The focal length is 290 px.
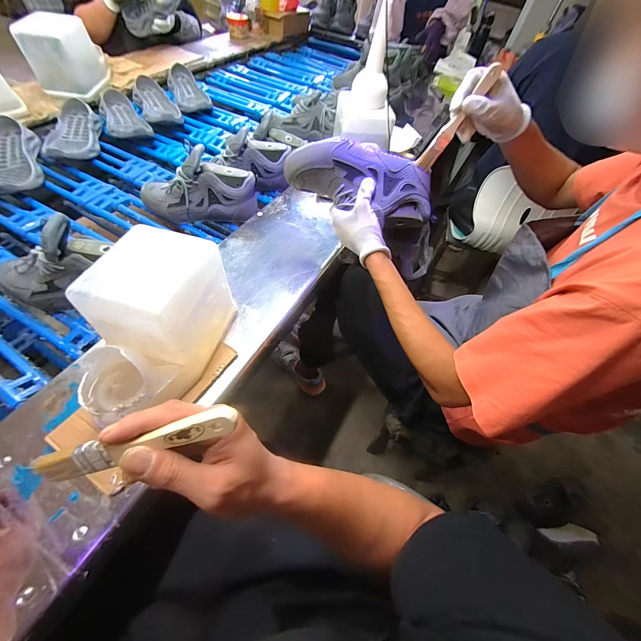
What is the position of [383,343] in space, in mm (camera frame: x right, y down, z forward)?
(143, 52, 667)

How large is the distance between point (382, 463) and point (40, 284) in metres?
1.10

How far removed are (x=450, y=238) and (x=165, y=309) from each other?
45.71 inches

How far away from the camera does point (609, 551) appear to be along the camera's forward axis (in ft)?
2.97

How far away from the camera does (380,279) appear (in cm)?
48.8

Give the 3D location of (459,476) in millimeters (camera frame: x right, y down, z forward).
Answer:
(490, 549, 1037)

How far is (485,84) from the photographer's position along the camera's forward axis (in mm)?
455

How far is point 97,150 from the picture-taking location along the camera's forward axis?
0.82 metres

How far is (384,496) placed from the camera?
351mm

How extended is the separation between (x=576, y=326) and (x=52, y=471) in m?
0.49

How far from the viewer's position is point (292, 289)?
1.950 ft

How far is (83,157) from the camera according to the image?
79.6 cm

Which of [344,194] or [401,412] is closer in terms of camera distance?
[344,194]

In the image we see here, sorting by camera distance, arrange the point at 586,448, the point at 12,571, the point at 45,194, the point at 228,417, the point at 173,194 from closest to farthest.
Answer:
the point at 228,417
the point at 12,571
the point at 173,194
the point at 45,194
the point at 586,448

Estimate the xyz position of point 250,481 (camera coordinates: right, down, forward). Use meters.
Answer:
(-0.059, 0.135, 0.247)

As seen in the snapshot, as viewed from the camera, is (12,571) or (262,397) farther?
(262,397)

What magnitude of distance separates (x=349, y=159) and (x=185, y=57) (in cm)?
120.7

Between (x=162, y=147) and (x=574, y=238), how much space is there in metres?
1.05

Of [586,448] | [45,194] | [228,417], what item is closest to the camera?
[228,417]

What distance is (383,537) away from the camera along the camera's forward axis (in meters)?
0.33

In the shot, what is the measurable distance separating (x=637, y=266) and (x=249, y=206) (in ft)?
2.17

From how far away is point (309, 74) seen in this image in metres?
1.36

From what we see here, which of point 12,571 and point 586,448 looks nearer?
point 12,571
